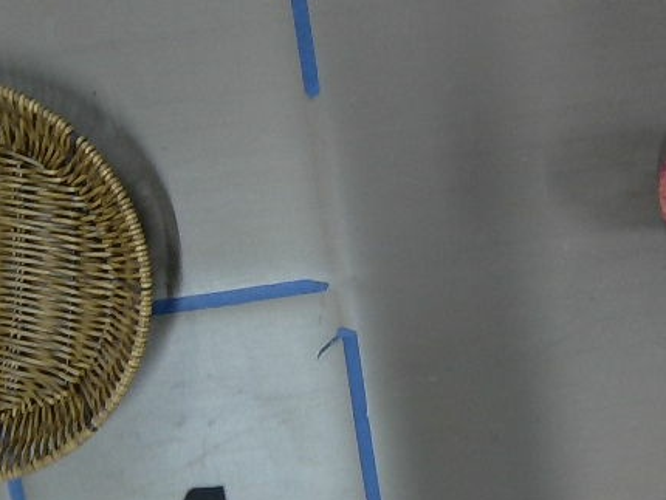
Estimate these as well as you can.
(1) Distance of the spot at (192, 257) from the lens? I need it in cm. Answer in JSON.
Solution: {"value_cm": 46.4}
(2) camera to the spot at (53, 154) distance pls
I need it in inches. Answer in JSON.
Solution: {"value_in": 17.5}
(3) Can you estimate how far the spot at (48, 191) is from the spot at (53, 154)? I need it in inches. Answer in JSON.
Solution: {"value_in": 1.0}
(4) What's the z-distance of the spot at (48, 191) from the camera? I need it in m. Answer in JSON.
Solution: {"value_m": 0.457}
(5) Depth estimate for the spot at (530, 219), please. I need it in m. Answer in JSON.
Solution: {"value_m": 0.450}
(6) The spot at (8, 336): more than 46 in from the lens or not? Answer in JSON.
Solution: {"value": false}
